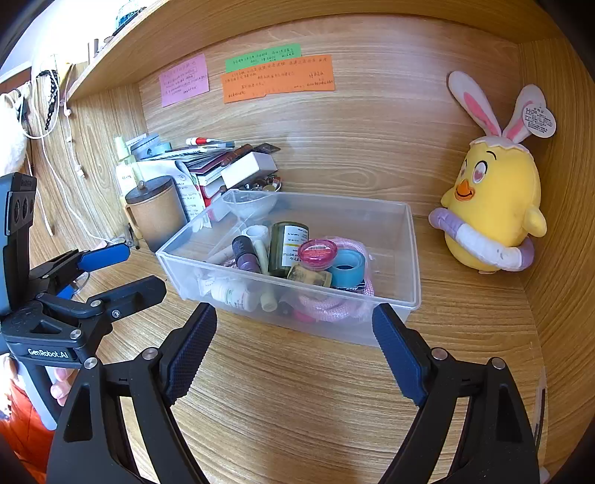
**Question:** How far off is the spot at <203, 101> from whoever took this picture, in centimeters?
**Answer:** 37.0 cm

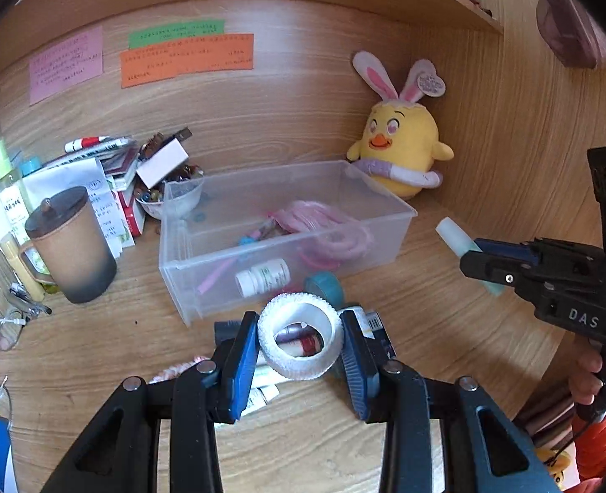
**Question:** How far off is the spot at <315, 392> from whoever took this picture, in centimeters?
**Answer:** 17.8 cm

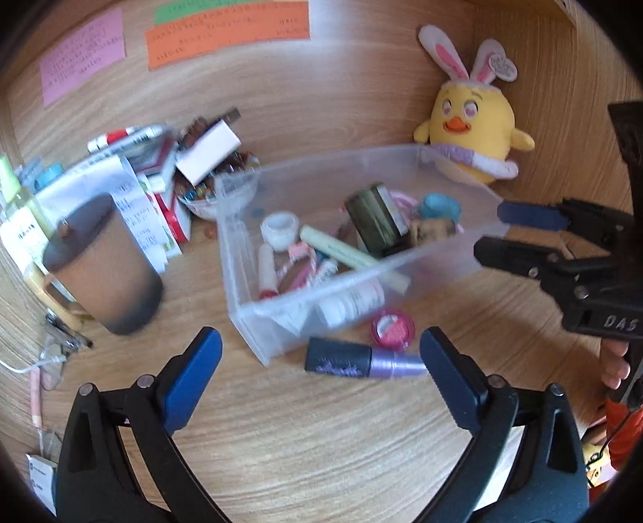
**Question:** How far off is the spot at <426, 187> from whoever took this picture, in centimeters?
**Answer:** 30.0 cm

